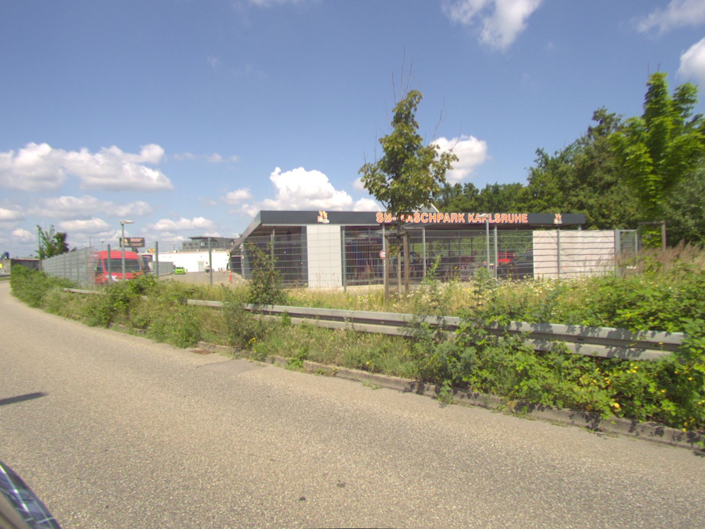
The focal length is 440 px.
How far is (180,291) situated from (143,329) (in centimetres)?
132

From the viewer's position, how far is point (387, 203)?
9.56 meters

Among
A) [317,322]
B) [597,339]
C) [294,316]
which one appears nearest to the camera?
[597,339]

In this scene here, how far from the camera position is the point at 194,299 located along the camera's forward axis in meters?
10.4

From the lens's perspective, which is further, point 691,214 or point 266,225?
point 691,214

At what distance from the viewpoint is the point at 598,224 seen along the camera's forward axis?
29.7 metres

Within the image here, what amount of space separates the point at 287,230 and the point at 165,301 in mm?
15384

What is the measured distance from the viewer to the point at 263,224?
69.0 ft

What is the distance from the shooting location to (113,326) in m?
11.6

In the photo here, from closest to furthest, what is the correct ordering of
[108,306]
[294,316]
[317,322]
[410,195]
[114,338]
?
[317,322] → [294,316] → [410,195] → [114,338] → [108,306]

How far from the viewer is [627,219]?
95.4ft

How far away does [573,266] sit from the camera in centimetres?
1496

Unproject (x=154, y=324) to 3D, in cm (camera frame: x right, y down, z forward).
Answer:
(-446, 132, 998)

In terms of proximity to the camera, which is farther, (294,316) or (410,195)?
(410,195)

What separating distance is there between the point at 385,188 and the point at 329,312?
2962mm

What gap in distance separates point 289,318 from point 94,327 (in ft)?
25.1

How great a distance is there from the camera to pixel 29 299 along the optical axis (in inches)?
878

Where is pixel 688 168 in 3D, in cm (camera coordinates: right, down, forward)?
(793, -220, 1028)

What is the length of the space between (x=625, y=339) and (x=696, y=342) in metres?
0.56

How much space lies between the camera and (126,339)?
1031 cm

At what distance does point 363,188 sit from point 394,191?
2.36 feet

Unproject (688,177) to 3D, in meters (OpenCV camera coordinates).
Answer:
(8.12, -2.04, 10.50)

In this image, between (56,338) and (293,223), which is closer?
(56,338)
